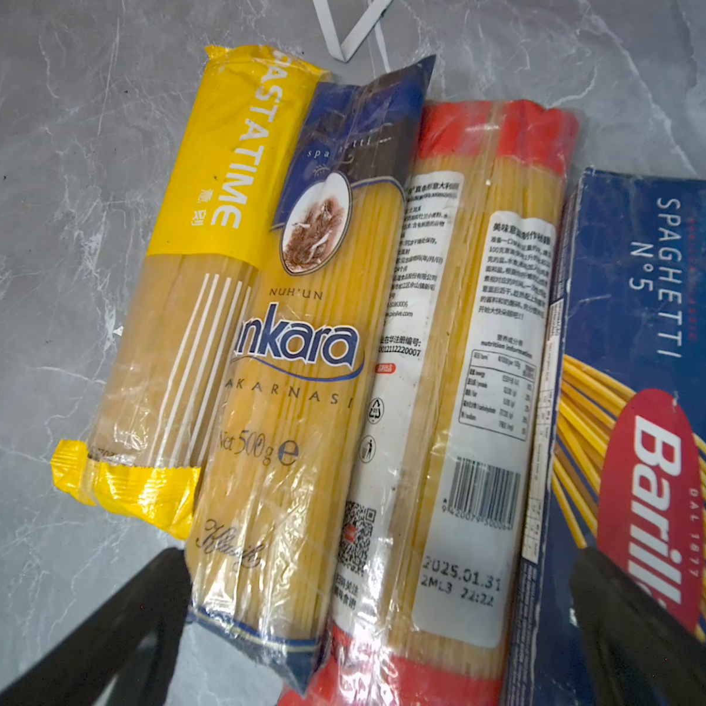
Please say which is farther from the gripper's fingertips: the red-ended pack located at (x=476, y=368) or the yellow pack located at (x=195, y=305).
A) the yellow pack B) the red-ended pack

A)

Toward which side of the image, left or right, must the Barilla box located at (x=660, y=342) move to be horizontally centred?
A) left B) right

A)

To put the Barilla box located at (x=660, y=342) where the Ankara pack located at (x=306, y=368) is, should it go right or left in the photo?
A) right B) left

B)

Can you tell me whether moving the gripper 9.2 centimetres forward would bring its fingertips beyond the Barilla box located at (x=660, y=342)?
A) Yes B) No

A)

